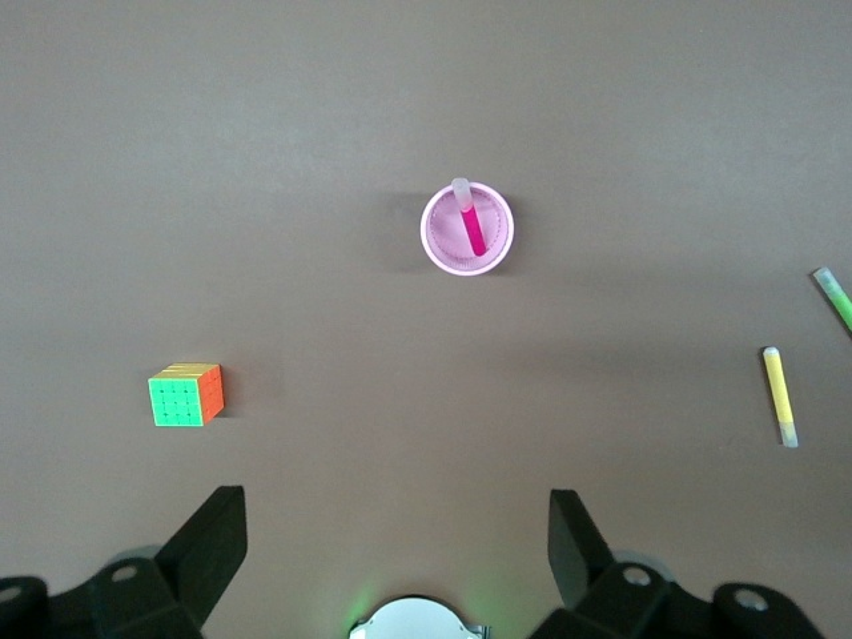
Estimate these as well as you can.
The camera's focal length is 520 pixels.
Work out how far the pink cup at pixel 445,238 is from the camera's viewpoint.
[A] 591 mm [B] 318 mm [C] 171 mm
A
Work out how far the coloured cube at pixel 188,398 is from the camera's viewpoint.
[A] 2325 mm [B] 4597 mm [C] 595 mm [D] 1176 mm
C
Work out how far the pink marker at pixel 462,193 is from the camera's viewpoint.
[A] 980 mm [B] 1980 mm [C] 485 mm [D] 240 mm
C
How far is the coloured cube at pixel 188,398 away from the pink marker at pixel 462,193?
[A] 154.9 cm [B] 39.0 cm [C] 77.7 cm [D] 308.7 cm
B
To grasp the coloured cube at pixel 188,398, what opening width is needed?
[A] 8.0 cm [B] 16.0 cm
A
